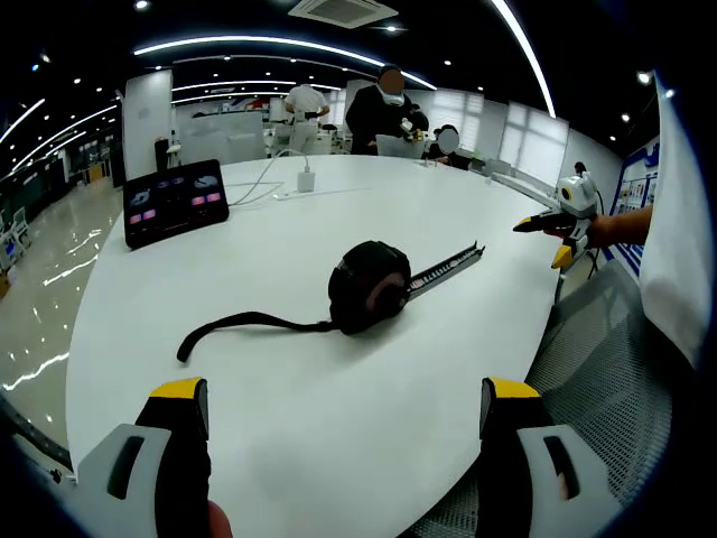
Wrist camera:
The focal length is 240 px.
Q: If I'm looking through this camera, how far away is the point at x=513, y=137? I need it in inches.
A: 148.2 inches
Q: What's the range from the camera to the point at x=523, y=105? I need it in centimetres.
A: 323.5 centimetres
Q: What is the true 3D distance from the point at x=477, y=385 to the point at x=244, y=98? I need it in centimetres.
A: 751.1 centimetres
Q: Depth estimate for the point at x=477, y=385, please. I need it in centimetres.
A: 19.7 centimetres
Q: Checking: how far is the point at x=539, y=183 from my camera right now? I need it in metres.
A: 3.621 metres
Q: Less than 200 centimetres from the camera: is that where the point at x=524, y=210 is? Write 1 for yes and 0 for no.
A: 1
